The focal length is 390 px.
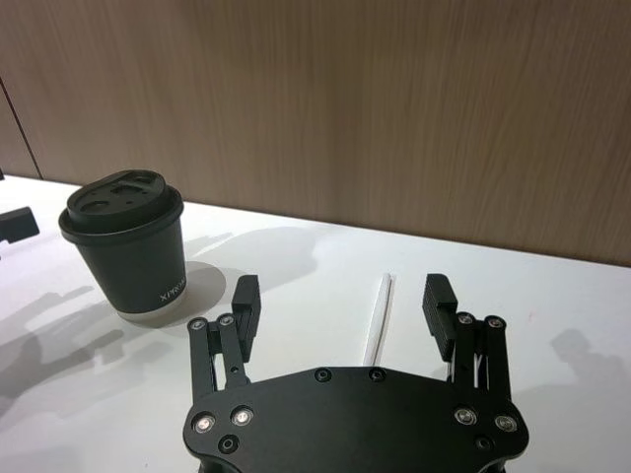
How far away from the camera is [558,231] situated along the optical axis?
0.371 metres

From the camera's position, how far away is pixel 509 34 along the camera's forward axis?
1.020ft

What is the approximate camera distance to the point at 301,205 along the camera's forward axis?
1.495ft

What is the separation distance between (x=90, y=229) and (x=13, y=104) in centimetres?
41.9

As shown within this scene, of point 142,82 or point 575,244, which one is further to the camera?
point 142,82

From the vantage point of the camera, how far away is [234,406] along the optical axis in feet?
0.372

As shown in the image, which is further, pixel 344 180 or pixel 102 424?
pixel 344 180

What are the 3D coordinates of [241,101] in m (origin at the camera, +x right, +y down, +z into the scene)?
(-0.083, -0.147, 0.419)

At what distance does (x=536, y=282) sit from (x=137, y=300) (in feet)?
1.157

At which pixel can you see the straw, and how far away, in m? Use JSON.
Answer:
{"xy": [380, 316], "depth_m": 0.328}

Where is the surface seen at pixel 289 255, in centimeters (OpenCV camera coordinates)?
(-3.0, 2.0, 40.6)

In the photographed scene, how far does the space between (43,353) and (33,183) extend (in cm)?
40.9

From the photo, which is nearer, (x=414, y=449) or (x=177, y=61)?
(x=414, y=449)

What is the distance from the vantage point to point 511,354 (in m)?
0.296

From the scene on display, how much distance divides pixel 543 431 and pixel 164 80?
481 millimetres

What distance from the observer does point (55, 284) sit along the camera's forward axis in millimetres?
374

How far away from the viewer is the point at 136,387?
27.1cm

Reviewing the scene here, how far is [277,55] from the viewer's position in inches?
15.08
